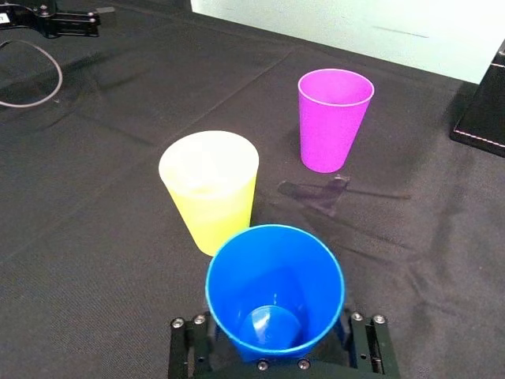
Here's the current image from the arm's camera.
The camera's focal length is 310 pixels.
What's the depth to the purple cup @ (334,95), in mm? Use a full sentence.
The distance between the lens and the purple cup @ (334,95) is 297 mm.
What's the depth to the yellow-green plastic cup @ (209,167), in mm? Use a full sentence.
The distance between the lens and the yellow-green plastic cup @ (209,167) is 231 mm.
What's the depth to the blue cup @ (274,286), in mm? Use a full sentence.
The distance between the lens and the blue cup @ (274,286) is 185 mm.
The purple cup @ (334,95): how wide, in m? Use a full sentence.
The estimated width of the purple cup @ (334,95) is 0.052 m.
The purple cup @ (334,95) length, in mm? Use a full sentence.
Judging from the image, the purple cup @ (334,95) is about 94 mm long.
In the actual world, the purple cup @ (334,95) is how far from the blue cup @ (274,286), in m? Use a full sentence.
A string stretched from the purple cup @ (334,95) to the blue cup @ (274,286) would measure 0.197 m.
